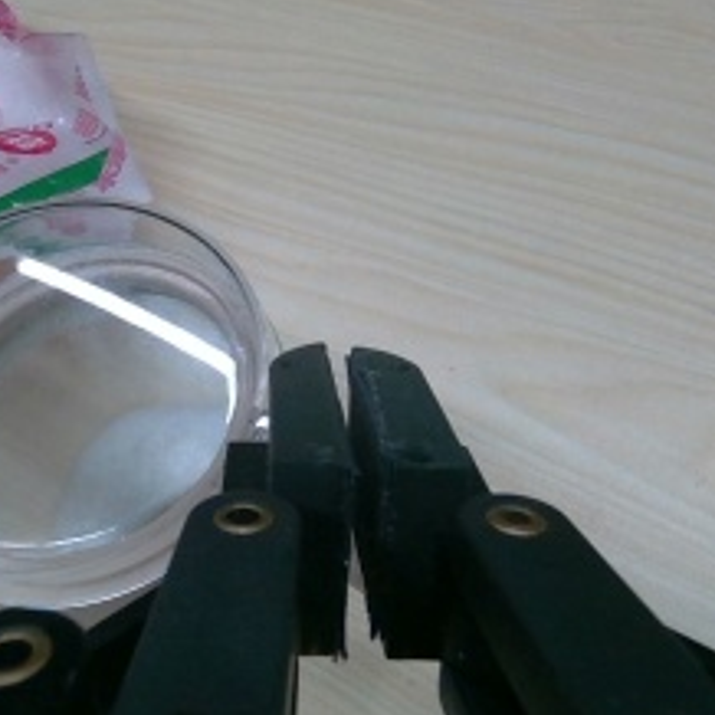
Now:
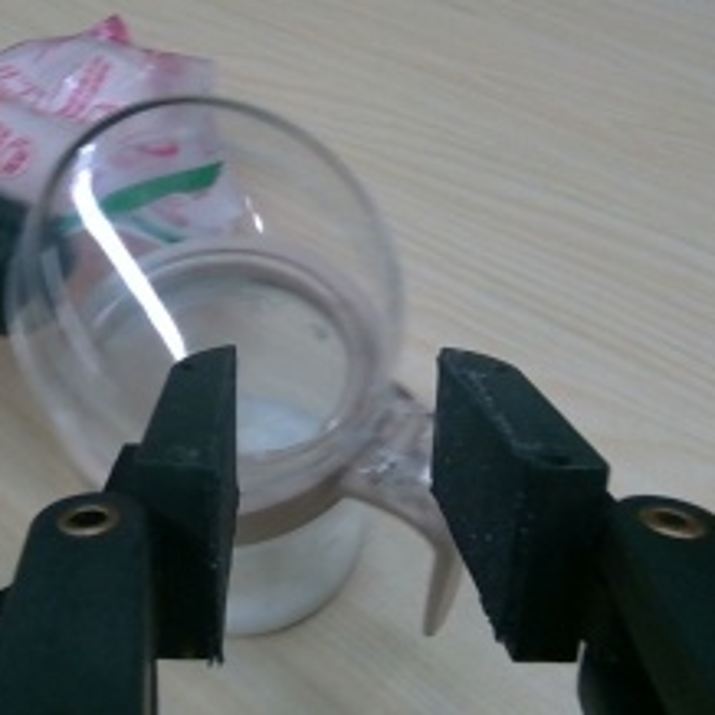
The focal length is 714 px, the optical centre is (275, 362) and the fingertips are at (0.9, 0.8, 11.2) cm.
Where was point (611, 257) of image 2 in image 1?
[567, 177]
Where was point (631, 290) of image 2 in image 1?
[593, 211]
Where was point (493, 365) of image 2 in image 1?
[393, 363]
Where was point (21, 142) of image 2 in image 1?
out of view
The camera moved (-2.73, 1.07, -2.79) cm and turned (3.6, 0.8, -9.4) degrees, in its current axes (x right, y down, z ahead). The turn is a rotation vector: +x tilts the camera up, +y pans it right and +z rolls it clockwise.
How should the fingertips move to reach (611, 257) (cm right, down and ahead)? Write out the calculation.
Same point in image 1: (567, 177)
Lens distortion: small
Corrected for the turn = (567, 177) rotated by (-3.6, -0.8, 9.4) degrees = (574, 273)
Disparity in x = 574 - 611 = -37 px
Pixels from centre = 574 - 275 = 299 px
Depth = (focal length · move right - pixels from centre · move ahead) / disparity = (714 · (-2.73) - 299 · (-2.79)) / (-37) = (-1949.22 - (-834.21)) / (-37) = -1115.01 / (-37) = 30.1 cm
Right of the camera = (x - centre x) · depth / focal length = (611 - 275) · 30.1 / 714 = 14.2 cm
Down from the camera = (y - centre y) · depth / focal length = (257 - 362) · 30.1 / 714 = -4.4 cm
Offset = (right, down, depth) - fingertips = (14.2, -4.4, 30.1) - (0.9, 0.8, 11.2) = (13.3, -5.2, 18.9) cm
Between the fingers? no
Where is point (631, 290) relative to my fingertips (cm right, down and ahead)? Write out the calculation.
Same point in image 1: (593, 211)
Lens distortion: small
Corrected for the turn = (593, 211) rotated by (-3.6, -0.8, 9.4) degrees = (595, 310)
Disparity in x = 595 - 631 = -36 px
Pixels from centre = 595 - 275 = 320 px
Depth = (focal length · move right - pixels from centre · move ahead) / disparity = (714 · (-2.73) - 320 · (-2.79)) / (-36) = (-1949.22 - (-892.8)) / (-36) = -1056.42 / (-36) = 29.3 cm
Right of the camera = (x - centre x) · depth / focal length = (631 - 275) · 29.3 / 714 = 14.6 cm
Down from the camera = (y - centre y) · depth / focal length = (290 - 362) · 29.3 / 714 = -3.0 cm
Offset = (right, down, depth) - fingertips = (14.6, -3.0, 29.3) - (0.9, 0.8, 11.2) = (13.7, -3.8, 18.1) cm
Between the fingers? no
